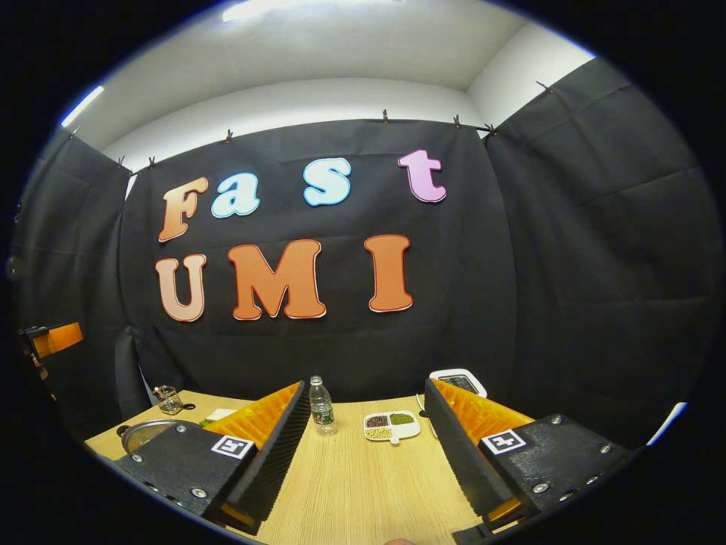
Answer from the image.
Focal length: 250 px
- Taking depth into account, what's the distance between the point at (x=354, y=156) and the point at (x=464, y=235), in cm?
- About 57.2 cm, straight-line.
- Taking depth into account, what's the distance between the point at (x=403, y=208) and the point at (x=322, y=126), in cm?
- About 59.8 cm, straight-line.
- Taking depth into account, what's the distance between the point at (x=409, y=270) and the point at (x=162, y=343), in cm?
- About 109.4 cm, straight-line.
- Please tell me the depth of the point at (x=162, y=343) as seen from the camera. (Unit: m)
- Its depth is about 0.734 m.
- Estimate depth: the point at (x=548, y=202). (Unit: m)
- Looks like 0.685 m.
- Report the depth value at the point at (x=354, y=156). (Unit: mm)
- Close to 895 mm.
